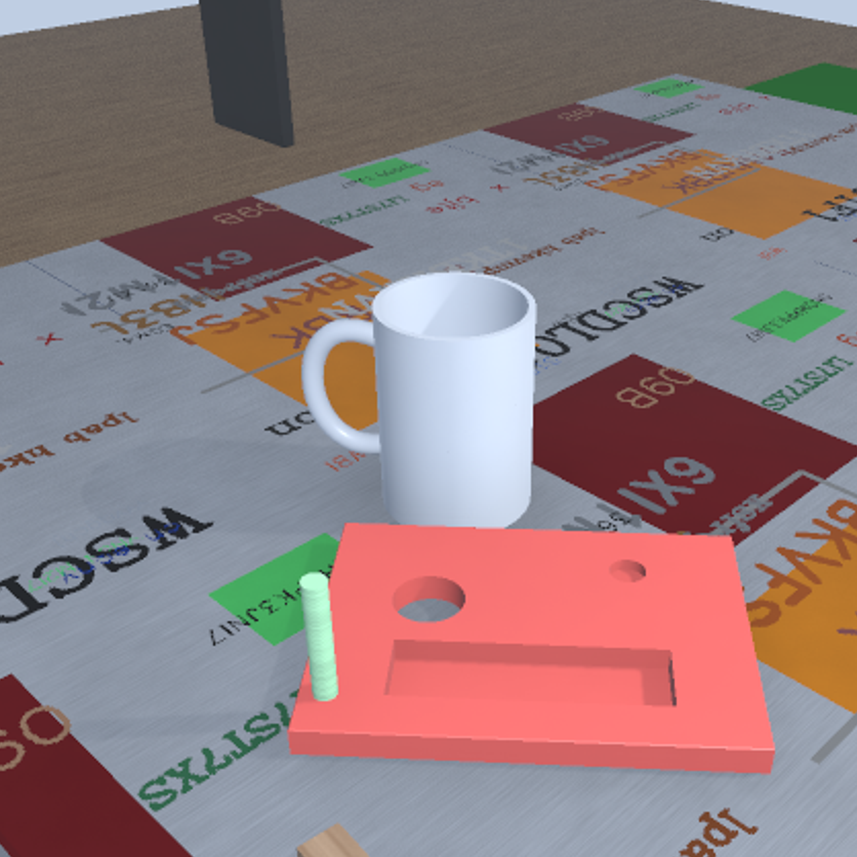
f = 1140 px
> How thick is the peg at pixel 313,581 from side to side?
0.9 cm
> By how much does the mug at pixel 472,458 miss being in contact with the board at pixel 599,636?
0.7 cm
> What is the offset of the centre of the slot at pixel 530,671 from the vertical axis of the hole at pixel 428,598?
5.8 cm
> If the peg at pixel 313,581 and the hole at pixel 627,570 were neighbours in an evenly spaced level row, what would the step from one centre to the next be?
13.6 cm
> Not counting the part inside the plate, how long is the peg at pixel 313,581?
5.1 cm
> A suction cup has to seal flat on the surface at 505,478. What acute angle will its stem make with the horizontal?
0 degrees
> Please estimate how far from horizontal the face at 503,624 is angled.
0 degrees
